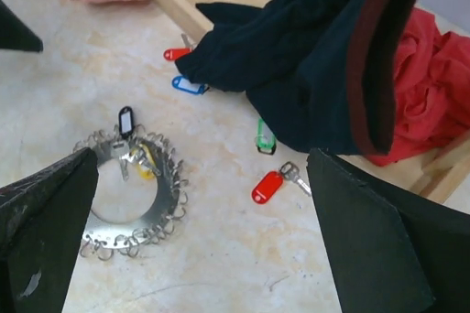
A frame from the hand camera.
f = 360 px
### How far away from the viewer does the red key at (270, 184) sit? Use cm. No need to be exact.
44 centimetres.

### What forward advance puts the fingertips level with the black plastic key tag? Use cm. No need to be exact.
22 centimetres.

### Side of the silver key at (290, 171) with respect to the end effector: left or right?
Right.

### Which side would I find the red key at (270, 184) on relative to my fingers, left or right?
Right.

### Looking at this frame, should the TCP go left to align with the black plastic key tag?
Yes.

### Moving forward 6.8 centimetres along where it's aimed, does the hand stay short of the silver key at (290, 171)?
Yes.

